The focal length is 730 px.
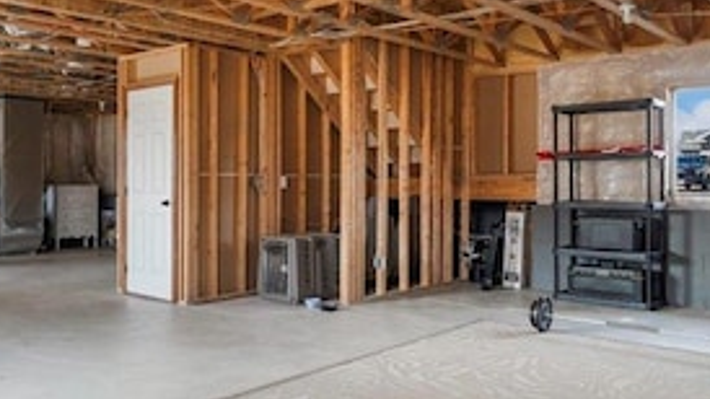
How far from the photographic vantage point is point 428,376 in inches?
181

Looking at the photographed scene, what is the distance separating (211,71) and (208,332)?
287 cm

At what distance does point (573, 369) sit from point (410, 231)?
3.78 meters

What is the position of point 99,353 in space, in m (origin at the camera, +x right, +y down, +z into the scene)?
(-1.80, 1.07, 4.99)

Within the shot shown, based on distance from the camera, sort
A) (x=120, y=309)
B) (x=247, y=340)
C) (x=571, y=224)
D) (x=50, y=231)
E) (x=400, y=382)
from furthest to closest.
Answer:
(x=50, y=231)
(x=571, y=224)
(x=120, y=309)
(x=247, y=340)
(x=400, y=382)

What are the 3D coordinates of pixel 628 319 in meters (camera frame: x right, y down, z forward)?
(2.38, 1.05, 6.76)

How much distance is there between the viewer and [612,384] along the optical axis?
4.55m

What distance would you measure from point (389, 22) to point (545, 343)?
11.8 feet

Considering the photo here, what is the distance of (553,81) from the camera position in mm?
8350

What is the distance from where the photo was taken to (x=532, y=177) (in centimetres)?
880

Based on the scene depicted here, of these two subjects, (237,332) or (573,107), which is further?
(573,107)

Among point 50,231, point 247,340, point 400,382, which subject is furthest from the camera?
point 50,231

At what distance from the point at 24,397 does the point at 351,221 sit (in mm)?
3877

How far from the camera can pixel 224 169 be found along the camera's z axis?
7563 millimetres

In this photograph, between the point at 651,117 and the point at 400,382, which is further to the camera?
the point at 651,117

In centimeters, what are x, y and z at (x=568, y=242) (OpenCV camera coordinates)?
(224, 44, 804)

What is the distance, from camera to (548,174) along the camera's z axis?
8.48 metres

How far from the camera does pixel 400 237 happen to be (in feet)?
26.2

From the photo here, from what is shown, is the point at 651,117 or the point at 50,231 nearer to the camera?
the point at 651,117

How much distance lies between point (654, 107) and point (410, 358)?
407 centimetres

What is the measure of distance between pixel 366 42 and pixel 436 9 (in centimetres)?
77

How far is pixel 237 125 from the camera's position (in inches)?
303

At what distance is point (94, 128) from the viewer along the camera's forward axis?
1390 centimetres
